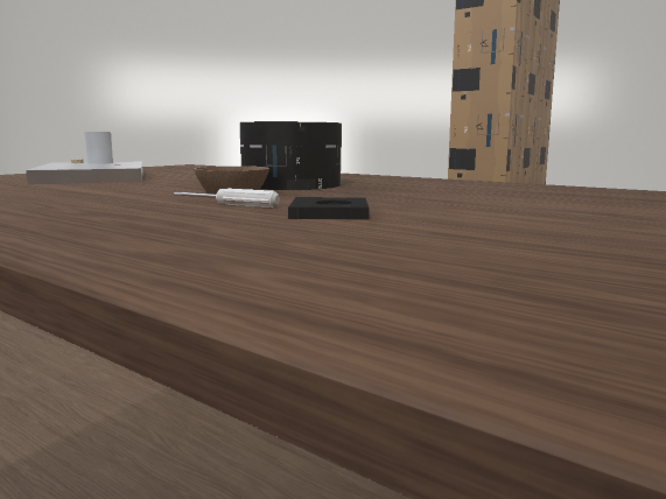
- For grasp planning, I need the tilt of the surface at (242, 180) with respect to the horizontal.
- 65 degrees
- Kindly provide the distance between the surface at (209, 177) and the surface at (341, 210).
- 193 millimeters
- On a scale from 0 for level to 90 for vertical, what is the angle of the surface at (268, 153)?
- 89 degrees
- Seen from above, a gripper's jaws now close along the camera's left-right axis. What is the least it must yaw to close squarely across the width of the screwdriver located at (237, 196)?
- 67 degrees
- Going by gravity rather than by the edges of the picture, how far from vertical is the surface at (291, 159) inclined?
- 1 degree
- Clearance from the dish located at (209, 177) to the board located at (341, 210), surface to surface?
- 92 millimeters
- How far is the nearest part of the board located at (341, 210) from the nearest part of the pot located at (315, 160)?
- 149 millimeters
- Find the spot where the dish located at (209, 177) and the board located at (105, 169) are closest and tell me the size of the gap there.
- 175 millimeters
